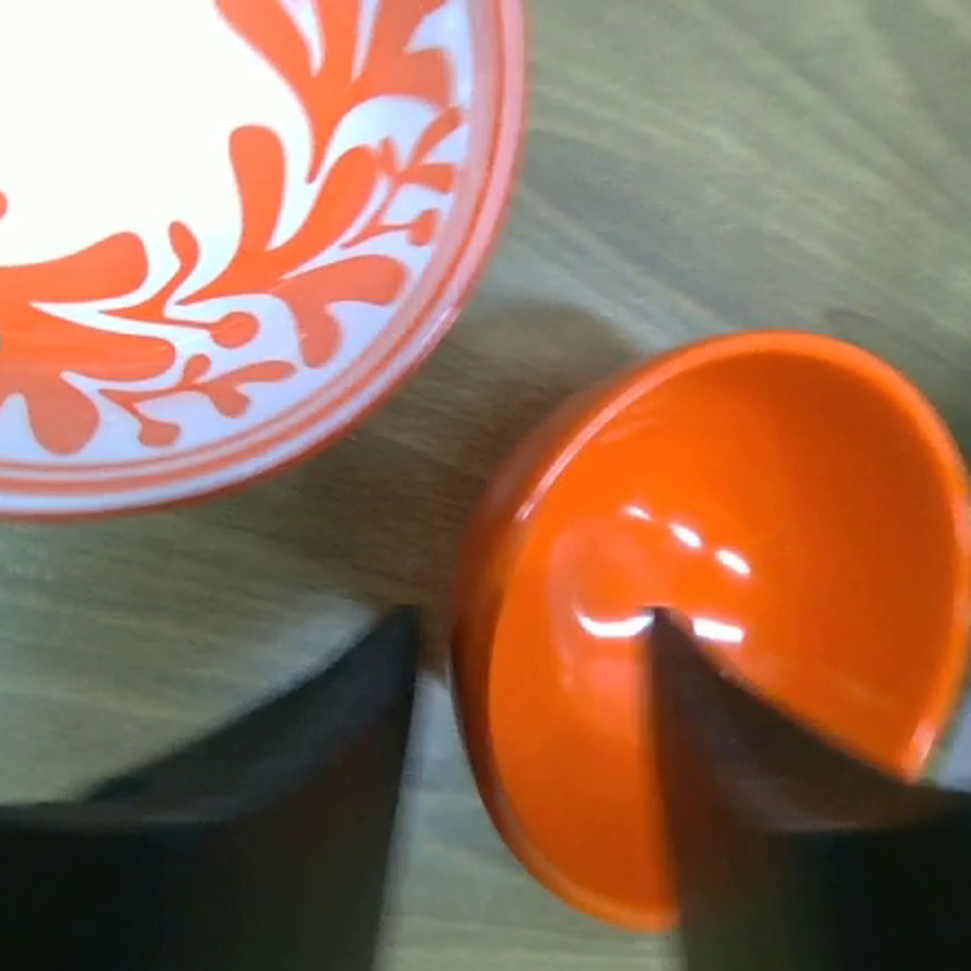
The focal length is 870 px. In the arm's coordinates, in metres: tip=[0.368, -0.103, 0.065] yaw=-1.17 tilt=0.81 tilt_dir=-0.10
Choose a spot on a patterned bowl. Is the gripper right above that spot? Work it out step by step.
Patterned bowl: pixel (173, 222)
Spot straight below the gripper: (446, 574)
Gap right in the image ≈ -0.050 m
Gap up in the image ≈ 0.068 m
Image right, in the arm's axes = (cos(yaw), sin(yaw)) = (cos(-1.17), sin(-1.17)) = (0.390, -0.921)
Image up, in the arm's axes = (-sin(yaw), cos(yaw)) = (0.921, 0.390)
Move = gap right · image right + gap up · image up = -0.050 · (0.390, -0.921) + 0.068 · (0.921, 0.390) = (0.043, 0.073) m
New position = tip + move = (0.368, -0.103) + (0.043, 0.073) = (0.411, -0.030) m
Distance to move = √(0.043² + 0.073²) = 0.085 m
Lined up (within 0.02 m)? 0.085 ≥ 0.02, so no
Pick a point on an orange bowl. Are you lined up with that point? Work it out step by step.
Orange bowl: pixel (764, 487)
Spot straight below the gripper: (446, 574)
Gap right in the image ≈ 0.059 m
Gap up in the image ≈ 0.019 m
Image right, in the arm's axes = (cos(yaw), sin(yaw)) = (cos(-1.17), sin(-1.17)) = (0.390, -0.921)
Image up, in the arm's axes = (-sin(yaw), cos(yaw)) = (0.921, 0.390)
Move = gap right · image right + gap up · image up = 0.059 · (0.390, -0.921) + 0.019 · (0.921, 0.390) = (0.041, -0.047) m
New position = tip + move = (0.368, -0.103) + (0.041, -0.047) = (0.409, -0.150) m
Distance to move = √(0.041² + (-0.047)²) = 0.062 m
Lined up (within 0.02 m)? 0.062 ≥ 0.02, so no
